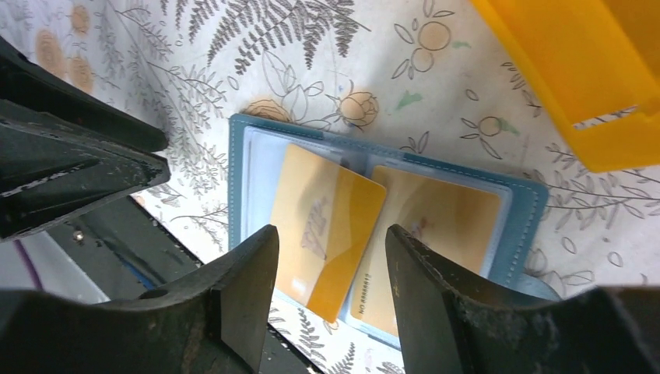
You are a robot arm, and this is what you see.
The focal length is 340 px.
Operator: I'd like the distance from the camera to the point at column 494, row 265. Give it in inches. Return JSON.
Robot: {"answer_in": 5.6}
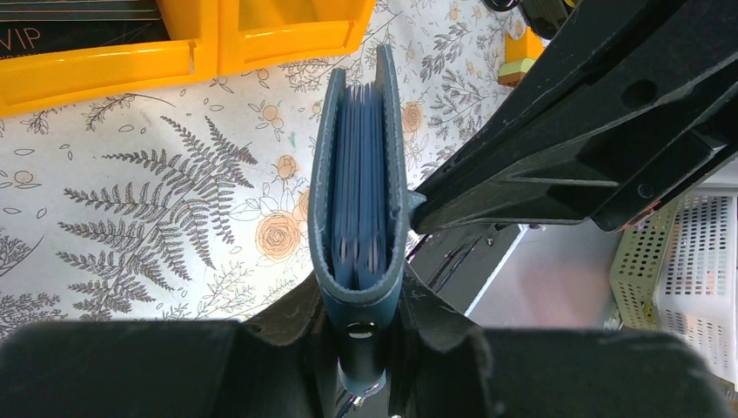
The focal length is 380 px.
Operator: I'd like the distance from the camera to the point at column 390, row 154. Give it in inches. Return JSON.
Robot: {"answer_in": 3.4}
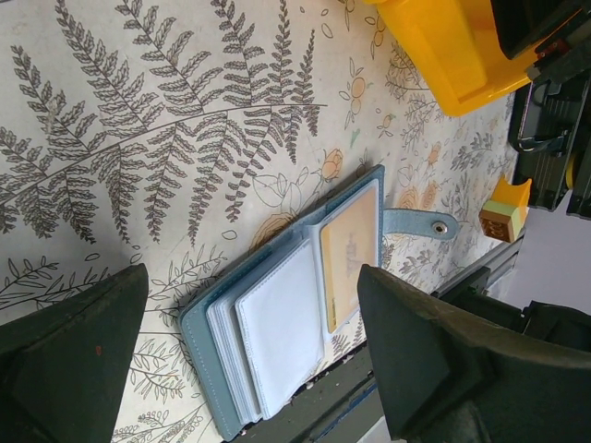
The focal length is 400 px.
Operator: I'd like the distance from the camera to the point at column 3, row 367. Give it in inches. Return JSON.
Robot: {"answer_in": 2.4}
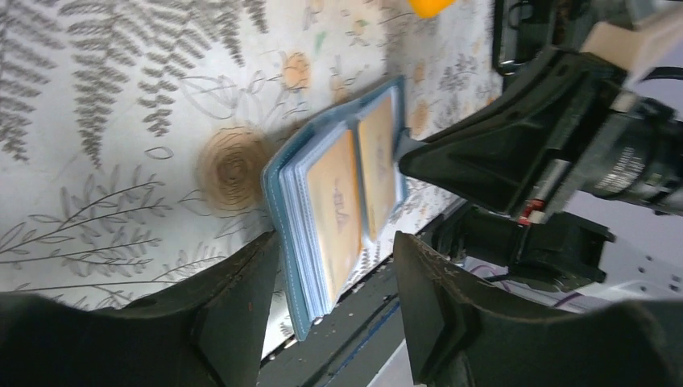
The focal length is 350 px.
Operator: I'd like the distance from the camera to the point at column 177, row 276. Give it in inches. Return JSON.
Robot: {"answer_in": 5.6}
